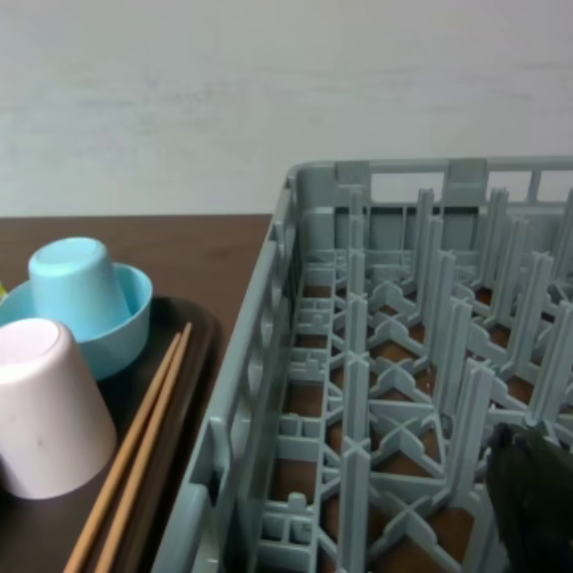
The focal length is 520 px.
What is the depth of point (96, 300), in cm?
36.2
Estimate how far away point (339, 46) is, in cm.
51.7
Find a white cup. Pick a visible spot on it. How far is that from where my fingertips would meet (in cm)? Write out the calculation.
Where the fingertips would meet: at (220, 474), depth ~ 9.5 cm
White cup: at (43, 413), depth ~ 26.9 cm
Ahead = object depth - fingertip depth = 26.9 - 9.5 = 17.4 cm
Right of the fingertips ~ -9.3 cm
Down from the fingertips ~ 3.2 cm
Total distance = sqrt(ahead**2 + right**2 + down**2) = sqrt(17.4**2 + (-9.3)**2 + 3.2**2) = 20.0 cm
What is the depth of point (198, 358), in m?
0.378
